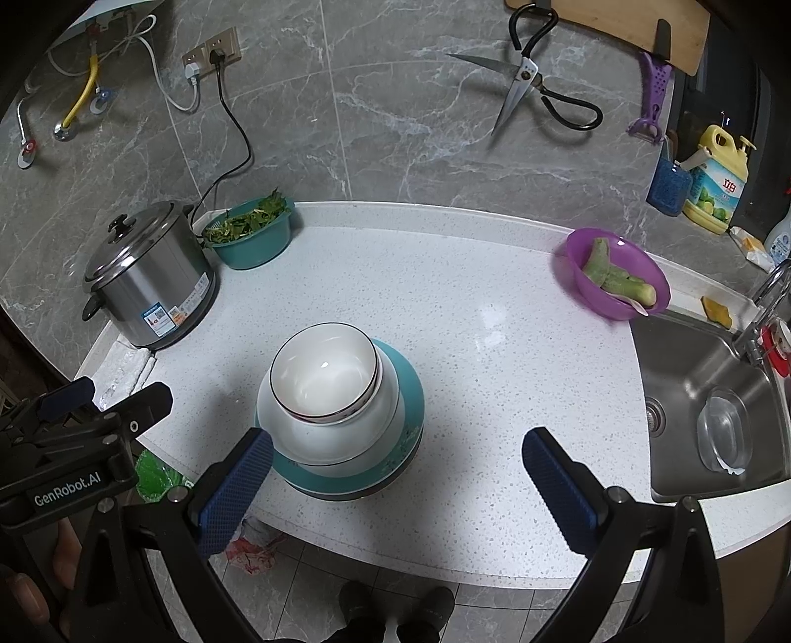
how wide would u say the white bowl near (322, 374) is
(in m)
0.116
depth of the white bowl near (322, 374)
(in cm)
34.7
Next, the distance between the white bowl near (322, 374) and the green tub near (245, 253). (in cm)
36.6
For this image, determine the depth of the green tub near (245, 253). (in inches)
21.4
